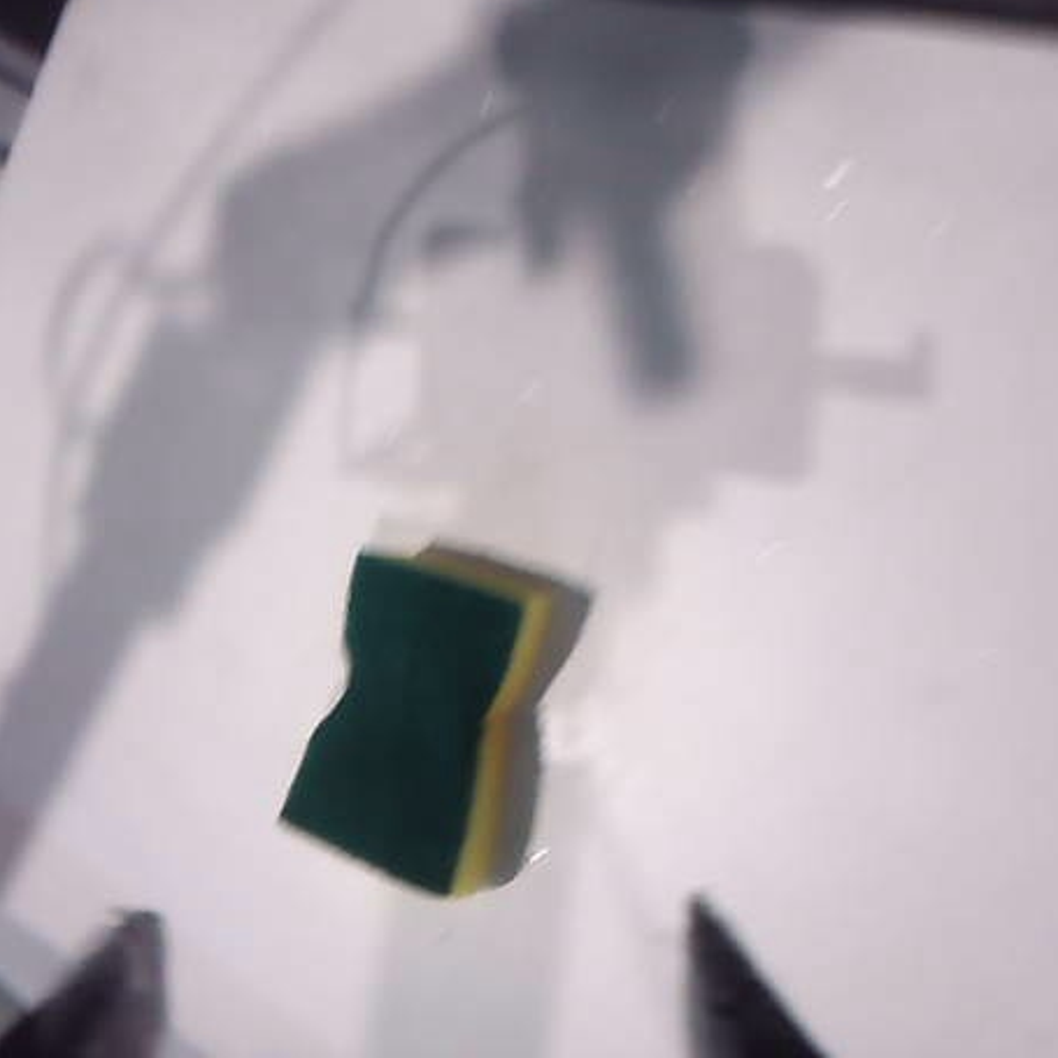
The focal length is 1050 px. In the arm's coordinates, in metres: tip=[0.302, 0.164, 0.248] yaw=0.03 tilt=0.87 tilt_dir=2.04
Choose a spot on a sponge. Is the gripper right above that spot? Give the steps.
Sponge: at (426, 724)
Where the gripper would land: (882, 789)
Offset right in the picture ≈ -0.139 m
Offset up in the picture ≈ 0.015 m
Picture right, in the arm's axes = (cos(yaw), sin(yaw)) = (cos(0.03), sin(0.03)) = (1.000, 0.030)
Picture up, in the arm's axes = (-sin(yaw), cos(yaw)) = (-0.030, 1.000)
Move = offset right × picture right + offset up × picture up = -0.139 × (1.000, 0.030) + 0.015 × (-0.030, 1.000) = (-0.139, 0.011) m
Target = tip + move = (0.302, 0.164) + (-0.139, 0.011) = (0.163, 0.175) m
Length of the move = √((-0.139)² + 0.011²) = 0.139 m
Lined up (within 0.02 m)? 0.139 ≥ 0.02, so no
